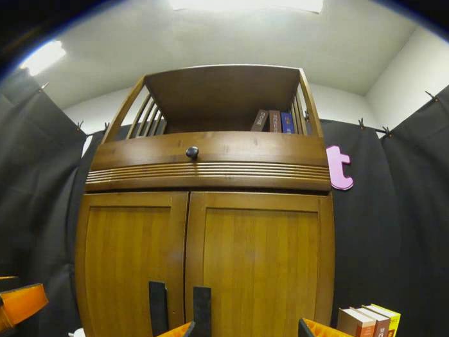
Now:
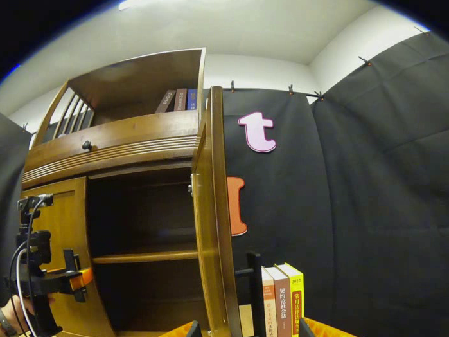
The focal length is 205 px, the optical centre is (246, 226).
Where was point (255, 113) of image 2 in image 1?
[333, 147]
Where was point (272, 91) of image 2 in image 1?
[343, 123]
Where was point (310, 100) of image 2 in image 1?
[379, 136]
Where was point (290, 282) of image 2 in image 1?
[389, 322]
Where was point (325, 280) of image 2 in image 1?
hidden
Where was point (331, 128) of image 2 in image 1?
[402, 168]
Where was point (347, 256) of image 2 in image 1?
[411, 298]
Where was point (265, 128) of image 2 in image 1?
[343, 164]
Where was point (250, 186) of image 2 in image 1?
hidden
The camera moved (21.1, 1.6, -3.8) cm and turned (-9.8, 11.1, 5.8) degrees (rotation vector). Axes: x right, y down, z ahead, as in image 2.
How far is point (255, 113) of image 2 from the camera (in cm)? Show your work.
Match in image 1: (333, 147)
Lens distortion: too large to triangulate
Depth by eye: about 116.5 cm
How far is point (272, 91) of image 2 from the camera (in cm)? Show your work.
Match in image 1: (343, 123)
Lens distortion: too large to triangulate
Depth by eye: about 120.9 cm
